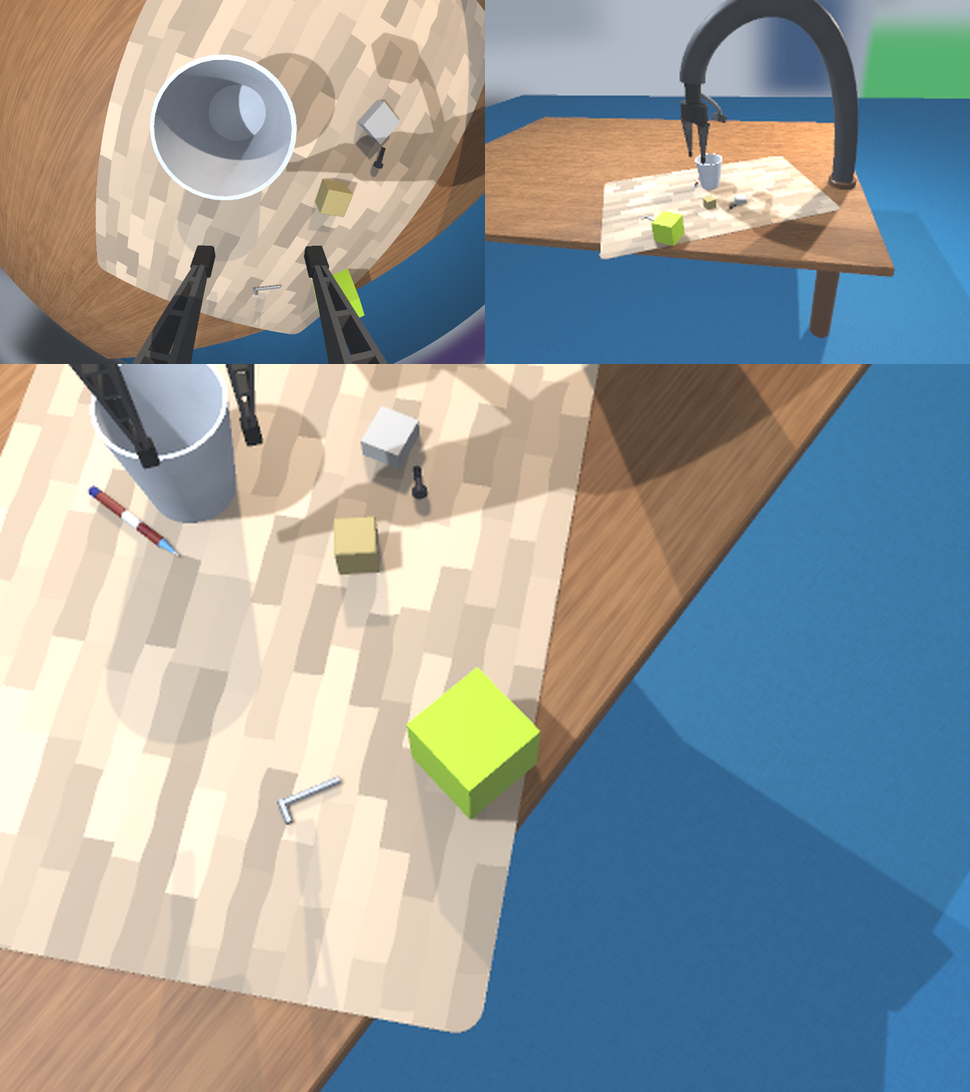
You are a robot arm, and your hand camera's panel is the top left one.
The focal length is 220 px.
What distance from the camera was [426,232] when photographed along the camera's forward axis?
0.861 feet

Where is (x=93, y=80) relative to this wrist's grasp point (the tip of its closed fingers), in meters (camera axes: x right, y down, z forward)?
(-0.196, -0.165, 0.083)

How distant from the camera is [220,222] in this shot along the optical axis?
27.4cm

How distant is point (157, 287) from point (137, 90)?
319 mm

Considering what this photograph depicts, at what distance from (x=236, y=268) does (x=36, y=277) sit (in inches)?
27.00

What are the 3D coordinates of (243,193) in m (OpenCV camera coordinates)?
(0.000, 0.008, 0.143)

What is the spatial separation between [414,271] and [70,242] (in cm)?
201.7

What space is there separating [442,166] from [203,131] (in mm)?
310

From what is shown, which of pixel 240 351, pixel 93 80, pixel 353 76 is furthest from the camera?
pixel 240 351

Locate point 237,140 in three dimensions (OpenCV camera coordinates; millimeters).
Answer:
(-5, -42, 226)

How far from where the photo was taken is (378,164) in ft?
0.70

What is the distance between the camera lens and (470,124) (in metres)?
0.18

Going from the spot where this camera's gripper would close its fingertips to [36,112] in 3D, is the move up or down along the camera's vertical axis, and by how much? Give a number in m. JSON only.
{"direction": "up", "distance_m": 0.148}

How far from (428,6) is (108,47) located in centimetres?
38.2

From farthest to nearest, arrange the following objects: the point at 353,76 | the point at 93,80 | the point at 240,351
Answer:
the point at 240,351
the point at 93,80
the point at 353,76

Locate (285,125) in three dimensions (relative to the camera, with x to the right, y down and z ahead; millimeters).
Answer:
(27, -36, 138)

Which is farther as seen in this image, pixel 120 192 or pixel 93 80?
pixel 120 192

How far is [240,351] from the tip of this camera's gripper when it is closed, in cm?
250.8

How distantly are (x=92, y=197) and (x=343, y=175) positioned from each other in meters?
0.34

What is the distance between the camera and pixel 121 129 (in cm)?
23.4

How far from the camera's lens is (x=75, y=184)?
0.901 ft

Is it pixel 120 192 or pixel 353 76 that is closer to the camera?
pixel 353 76

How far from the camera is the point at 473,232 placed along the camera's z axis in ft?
3.62

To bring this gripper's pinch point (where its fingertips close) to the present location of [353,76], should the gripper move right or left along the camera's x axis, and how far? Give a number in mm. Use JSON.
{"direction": "right", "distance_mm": 102}

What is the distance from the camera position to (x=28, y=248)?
380 millimetres

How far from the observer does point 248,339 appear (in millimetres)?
1761
